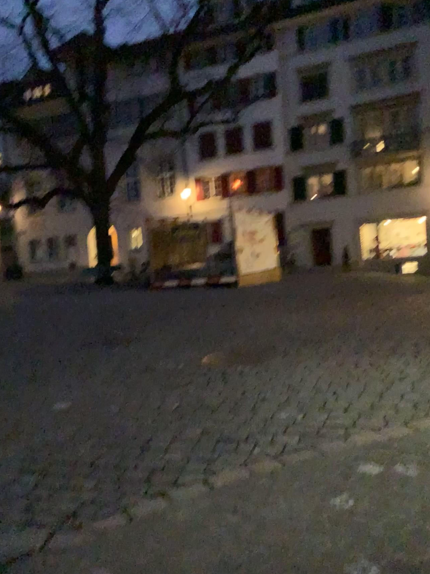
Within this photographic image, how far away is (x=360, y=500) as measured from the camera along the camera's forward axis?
88.6 inches

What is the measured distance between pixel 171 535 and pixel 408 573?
882 mm

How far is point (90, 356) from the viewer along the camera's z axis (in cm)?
497

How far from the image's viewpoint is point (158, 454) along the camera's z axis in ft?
9.90

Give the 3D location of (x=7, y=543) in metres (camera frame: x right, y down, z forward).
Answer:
(-0.87, 1.08, 2.24)

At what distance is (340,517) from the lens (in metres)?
2.12

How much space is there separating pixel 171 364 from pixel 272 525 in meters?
2.65

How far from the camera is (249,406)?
3691 mm

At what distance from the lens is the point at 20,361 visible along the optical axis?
16.0ft

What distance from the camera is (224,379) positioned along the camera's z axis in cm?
435

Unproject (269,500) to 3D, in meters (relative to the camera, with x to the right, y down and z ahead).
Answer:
(0.24, 0.93, 2.35)

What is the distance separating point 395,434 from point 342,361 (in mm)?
1637

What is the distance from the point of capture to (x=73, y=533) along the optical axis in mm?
2232

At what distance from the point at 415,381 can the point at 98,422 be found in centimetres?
223

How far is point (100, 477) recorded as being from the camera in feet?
9.10

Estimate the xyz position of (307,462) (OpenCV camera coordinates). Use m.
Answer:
(0.47, 0.89, 2.73)

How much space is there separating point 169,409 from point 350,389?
4.37 feet
